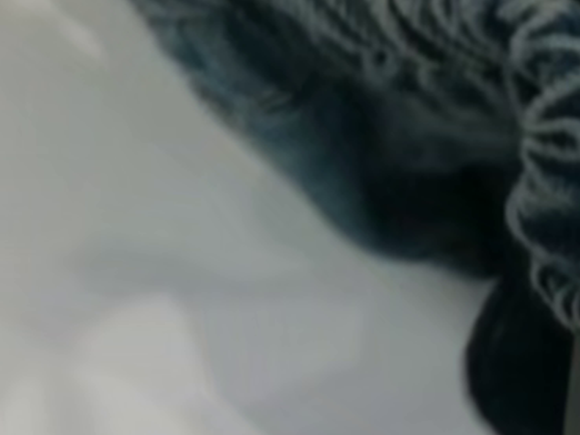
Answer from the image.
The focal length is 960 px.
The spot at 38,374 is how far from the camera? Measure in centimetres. Approx. 20.1 cm.
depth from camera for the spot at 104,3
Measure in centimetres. Approx. 19.3 cm.
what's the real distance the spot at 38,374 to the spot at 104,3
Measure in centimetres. Approx. 7.7 cm.
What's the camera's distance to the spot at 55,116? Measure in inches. Approx. 7.6 in.
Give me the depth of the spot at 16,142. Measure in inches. Approx. 7.5 in.
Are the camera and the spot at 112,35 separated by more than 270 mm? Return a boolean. False
